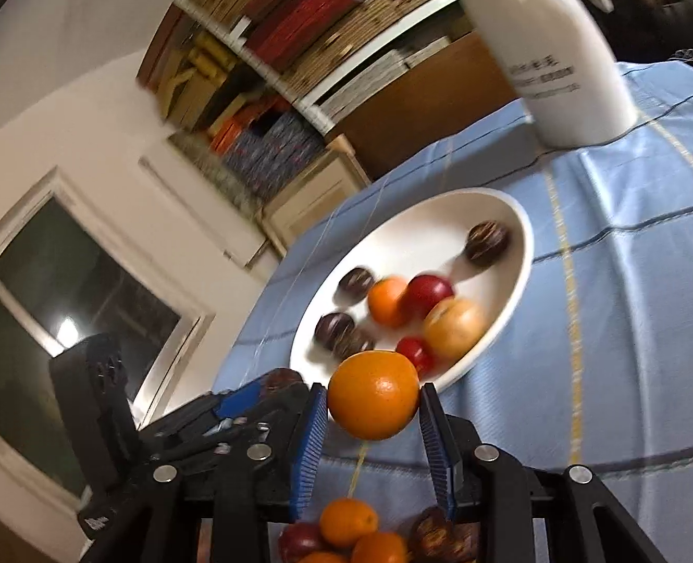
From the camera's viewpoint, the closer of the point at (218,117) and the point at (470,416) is the point at (470,416).
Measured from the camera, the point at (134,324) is 1498 millimetres away.
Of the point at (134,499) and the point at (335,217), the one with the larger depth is the point at (335,217).
